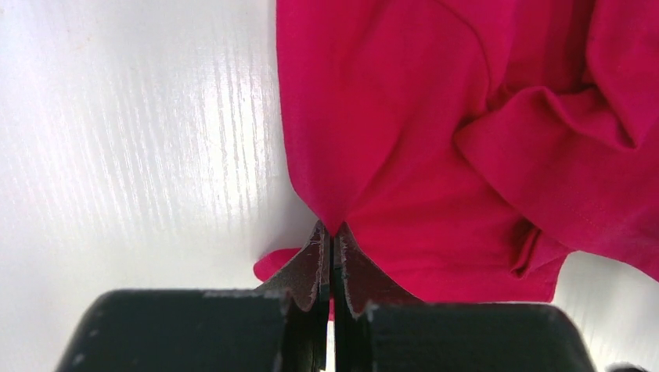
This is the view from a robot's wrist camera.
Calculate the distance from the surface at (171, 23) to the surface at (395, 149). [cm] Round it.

about 10cm

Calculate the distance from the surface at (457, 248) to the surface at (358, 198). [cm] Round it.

about 6cm

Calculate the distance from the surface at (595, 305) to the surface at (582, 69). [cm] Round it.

about 14cm

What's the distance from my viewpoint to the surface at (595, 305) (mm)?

about 190mm

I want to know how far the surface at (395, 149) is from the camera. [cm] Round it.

about 15cm

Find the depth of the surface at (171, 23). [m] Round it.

about 0.13m

